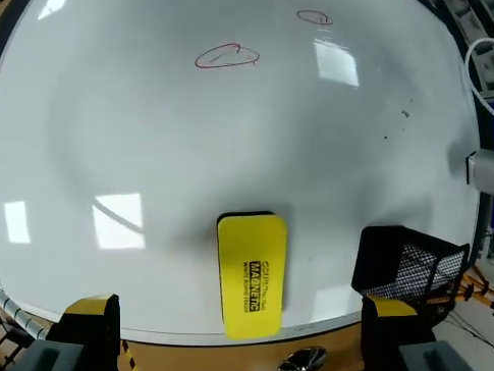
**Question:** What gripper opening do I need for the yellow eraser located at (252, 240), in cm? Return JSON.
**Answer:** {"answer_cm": 4.8}

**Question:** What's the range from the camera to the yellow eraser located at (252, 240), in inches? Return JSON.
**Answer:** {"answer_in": 6.0}

